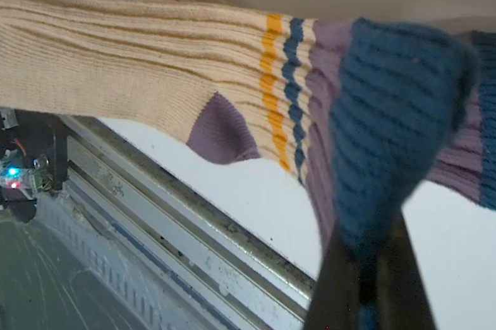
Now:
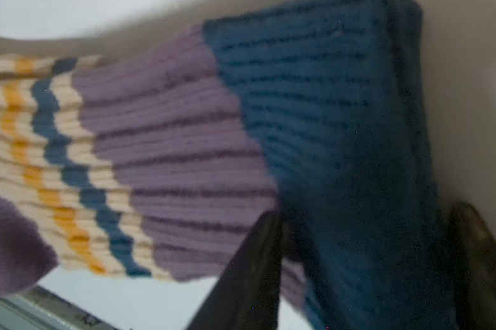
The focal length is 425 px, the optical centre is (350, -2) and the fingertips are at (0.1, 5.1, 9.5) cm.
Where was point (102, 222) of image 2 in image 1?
[295, 133]
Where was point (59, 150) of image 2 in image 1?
[291, 69]
